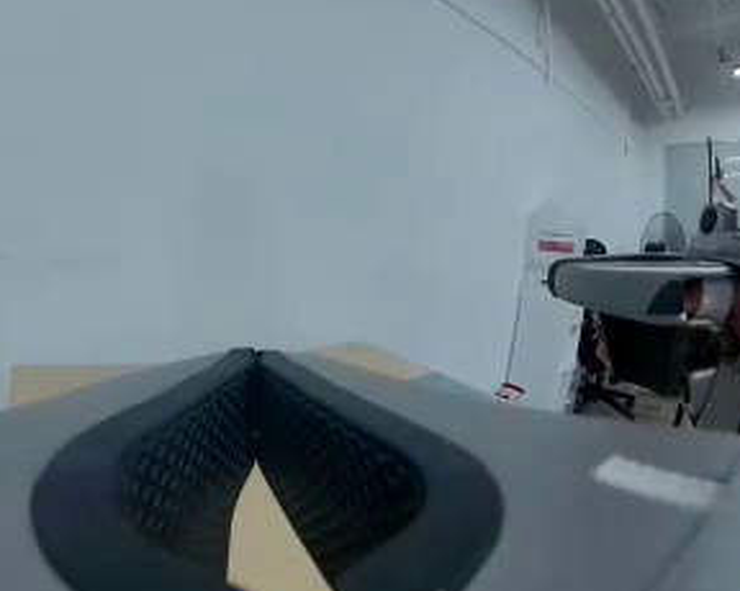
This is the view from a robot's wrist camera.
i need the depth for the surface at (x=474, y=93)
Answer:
1.602 m or so.
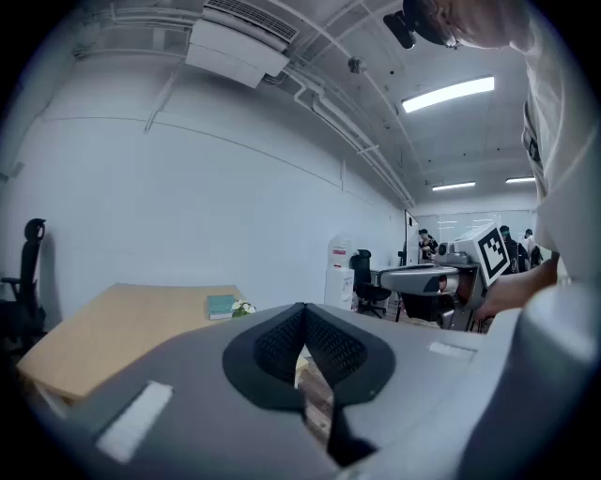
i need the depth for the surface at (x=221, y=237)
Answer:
1.129 m or so.
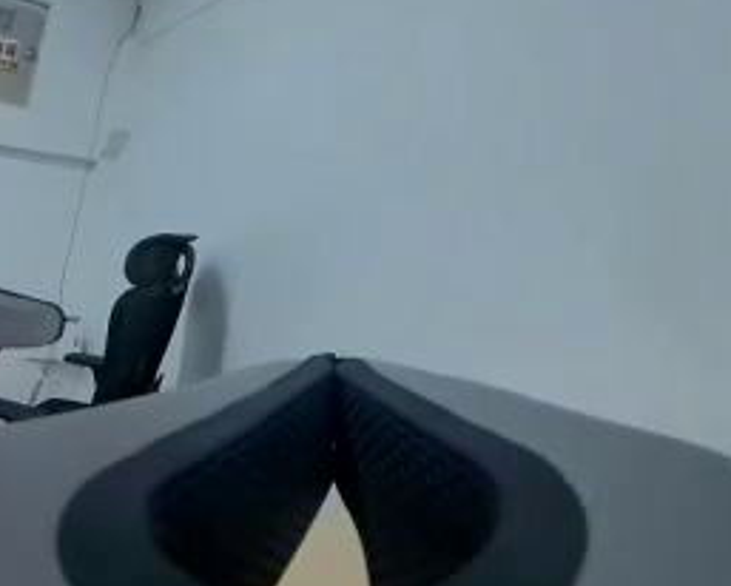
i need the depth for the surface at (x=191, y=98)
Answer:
1.444 m or so.
